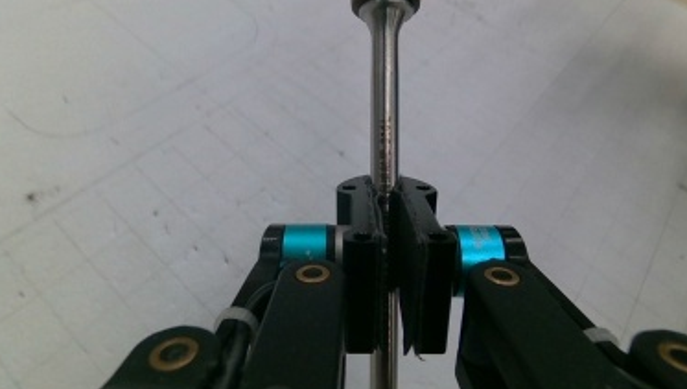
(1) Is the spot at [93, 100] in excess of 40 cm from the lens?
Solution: no
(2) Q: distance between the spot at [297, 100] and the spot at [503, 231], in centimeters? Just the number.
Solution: 16.7
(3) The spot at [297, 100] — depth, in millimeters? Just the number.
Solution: 227
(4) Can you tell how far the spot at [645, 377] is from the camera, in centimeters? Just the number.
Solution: 5.4
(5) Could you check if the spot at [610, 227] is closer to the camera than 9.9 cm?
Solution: no
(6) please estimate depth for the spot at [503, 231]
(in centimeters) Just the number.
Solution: 8.4
